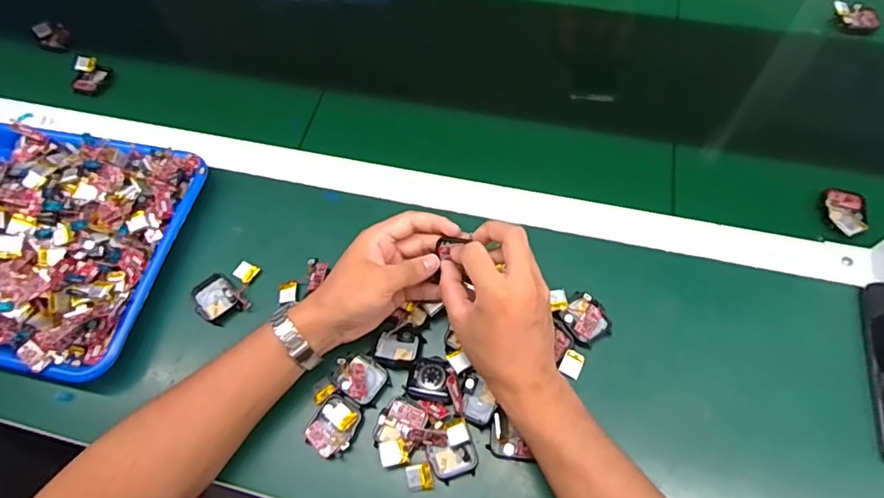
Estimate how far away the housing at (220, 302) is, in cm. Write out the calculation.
Endpoints: (200, 316), (241, 289)
Physical span ≈ 4.8 cm
Span in pixels = √((241 - 200)² + (316 - 289)²) = 49 px
Focal length ≈ 530 px
Distance = focal length × physical span / span in pixels = 530 × 4.8 / 49 = 51.9 cm
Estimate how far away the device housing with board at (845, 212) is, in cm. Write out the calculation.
Endpoints: (846, 190), (846, 236)
Physical span ≈ 4.6 cm
Span in pixels = 236 - 190 = 46 px
Distance = focal length × physical span / span in pixels = 530 × 4.6 / 46 = 53.0 cm
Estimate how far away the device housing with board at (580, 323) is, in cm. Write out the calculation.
Endpoints: (574, 294), (603, 337)
Physical span ≈ 4.7 cm
Span in pixels = √((603 - 574)² + (337 - 294)²) = 52 px
Distance = focal length × physical span / span in pixels = 530 × 4.7 / 52 = 47.9 cm
